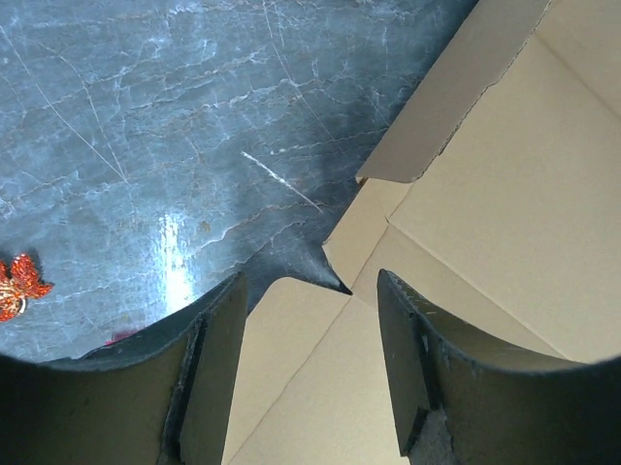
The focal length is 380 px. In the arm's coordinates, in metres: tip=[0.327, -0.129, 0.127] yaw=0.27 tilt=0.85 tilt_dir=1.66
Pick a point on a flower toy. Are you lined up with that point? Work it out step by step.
Flower toy: pixel (22, 286)
Where the gripper would land if lowered vertically: (281, 254)
Offset right in the picture ≈ -0.159 m
Offset up in the picture ≈ -0.014 m
Picture right, in the arm's axes = (cos(yaw), sin(yaw)) = (cos(0.27), sin(0.27)) = (0.964, 0.267)
Picture up, in the arm's axes = (-sin(yaw), cos(yaw)) = (-0.267, 0.964)
Move = offset right × picture right + offset up × picture up = -0.159 × (0.964, 0.267) + (-0.014) × (-0.267, 0.964) = (-0.150, -0.056) m
New position = tip + move = (0.327, -0.129) + (-0.150, -0.056) = (0.177, -0.185) m
Length of the move = √((-0.150)² + (-0.056)²) = 0.160 m
Lined up (within 0.02 m)? 0.160 ≥ 0.02, so no
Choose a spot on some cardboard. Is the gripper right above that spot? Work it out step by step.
Cardboard: pixel (501, 227)
Where the gripper would land if lowered vertically: (281, 254)
Offset right in the picture ≈ 0.170 m
Offset up in the picture ≈ 0.016 m
Picture right, in the arm's axes = (cos(yaw), sin(yaw)) = (cos(0.27), sin(0.27)) = (0.964, 0.267)
Picture up, in the arm's axes = (-sin(yaw), cos(yaw)) = (-0.267, 0.964)
Move = offset right × picture right + offset up × picture up = 0.170 × (0.964, 0.267) + 0.016 × (-0.267, 0.964) = (0.160, 0.061) m
New position = tip + move = (0.327, -0.129) + (0.160, 0.061) = (0.487, -0.068) m
Length of the move = √(0.160² + 0.061²) = 0.171 m
Lined up (within 0.02 m)? 0.171 ≥ 0.02, so no
